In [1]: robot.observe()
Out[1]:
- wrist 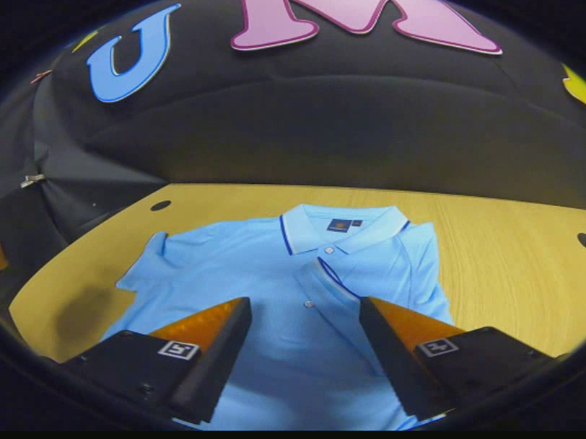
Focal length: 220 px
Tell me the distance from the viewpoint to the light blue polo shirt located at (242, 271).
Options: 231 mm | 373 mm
231 mm
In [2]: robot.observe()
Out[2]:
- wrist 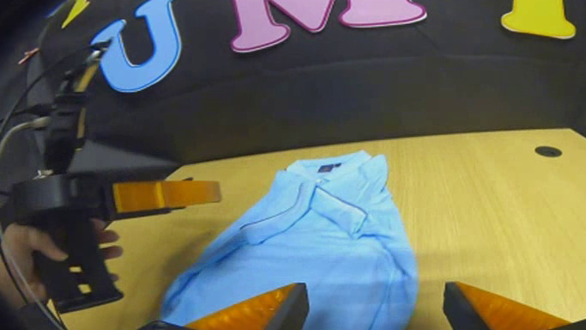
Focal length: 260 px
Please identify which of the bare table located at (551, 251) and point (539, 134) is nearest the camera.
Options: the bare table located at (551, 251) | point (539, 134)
the bare table located at (551, 251)
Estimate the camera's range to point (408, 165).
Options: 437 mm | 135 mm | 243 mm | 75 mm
437 mm
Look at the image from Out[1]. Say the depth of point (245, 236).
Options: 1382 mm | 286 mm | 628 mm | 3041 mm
286 mm
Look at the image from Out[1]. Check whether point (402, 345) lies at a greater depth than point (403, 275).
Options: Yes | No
No
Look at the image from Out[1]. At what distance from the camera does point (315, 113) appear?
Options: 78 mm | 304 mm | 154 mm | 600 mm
304 mm
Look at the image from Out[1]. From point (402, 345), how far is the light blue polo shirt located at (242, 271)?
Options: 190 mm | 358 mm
190 mm
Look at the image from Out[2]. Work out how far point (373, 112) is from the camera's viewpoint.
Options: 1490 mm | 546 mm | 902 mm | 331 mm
546 mm
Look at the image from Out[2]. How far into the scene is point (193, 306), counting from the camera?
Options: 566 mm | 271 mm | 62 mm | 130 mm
271 mm
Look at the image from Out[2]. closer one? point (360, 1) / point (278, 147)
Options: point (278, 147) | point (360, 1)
point (360, 1)
